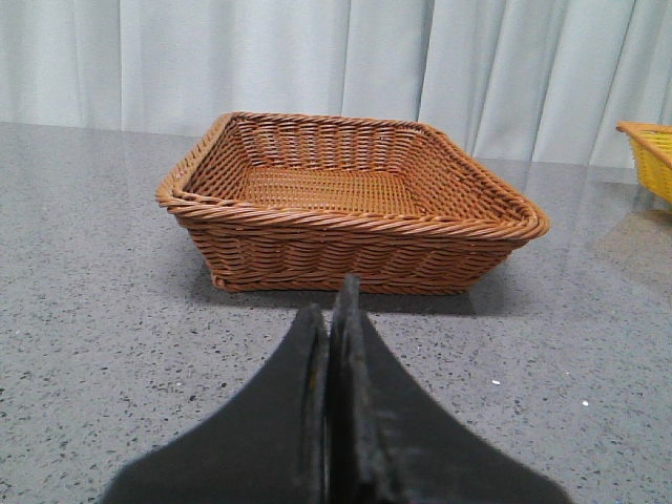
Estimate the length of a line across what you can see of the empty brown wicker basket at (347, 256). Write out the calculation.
Physical size ≈ 23.9 cm
Edges: (156, 200), (537, 206)
Size in pixels = √((537 − 156)² + (206 − 200)²) = 381 px
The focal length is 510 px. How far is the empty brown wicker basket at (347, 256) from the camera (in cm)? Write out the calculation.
Distance from the camera = focal length × physical size / size in pixels = 510 × 23.9 / 381 = 32.0 cm
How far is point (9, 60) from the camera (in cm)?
71.4
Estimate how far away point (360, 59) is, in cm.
73.2
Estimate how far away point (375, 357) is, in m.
0.092
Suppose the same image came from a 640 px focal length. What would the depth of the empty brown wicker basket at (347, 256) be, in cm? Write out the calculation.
Distance from the camera = focal length × physical size / size in pixels = 640 × 23.9 / 381 = 40.1 cm
